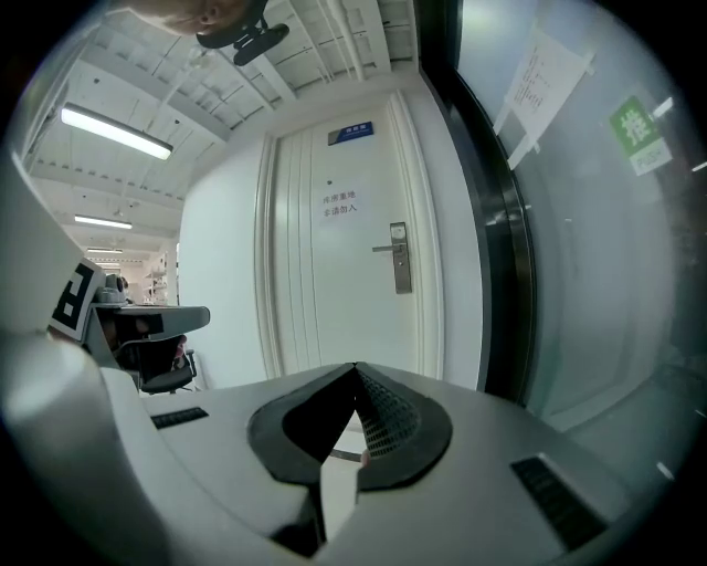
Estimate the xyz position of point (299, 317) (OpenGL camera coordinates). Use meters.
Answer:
(-0.310, -0.215, -0.922)

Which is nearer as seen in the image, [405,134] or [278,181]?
[405,134]

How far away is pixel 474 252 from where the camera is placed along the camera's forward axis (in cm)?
63.3

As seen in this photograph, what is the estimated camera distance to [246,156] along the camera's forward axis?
103.4 cm

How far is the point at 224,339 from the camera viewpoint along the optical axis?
107.8 centimetres

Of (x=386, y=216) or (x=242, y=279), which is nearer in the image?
(x=386, y=216)

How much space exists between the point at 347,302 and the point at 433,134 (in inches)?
39.73

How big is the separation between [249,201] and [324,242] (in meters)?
0.676

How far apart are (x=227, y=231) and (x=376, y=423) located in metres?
1.454

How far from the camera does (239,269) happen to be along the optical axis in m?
1.005

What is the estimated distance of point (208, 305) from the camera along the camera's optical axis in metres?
1.146

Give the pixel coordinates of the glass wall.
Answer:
[587, 221]

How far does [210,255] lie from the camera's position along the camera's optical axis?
3.710 feet

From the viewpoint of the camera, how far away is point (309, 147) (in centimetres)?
91.4

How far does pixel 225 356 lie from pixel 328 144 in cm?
172.2

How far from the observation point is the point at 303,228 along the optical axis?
91.5cm

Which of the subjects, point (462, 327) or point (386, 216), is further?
point (386, 216)

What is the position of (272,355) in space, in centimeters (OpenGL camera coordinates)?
(-51.5, -47.4, -94.2)
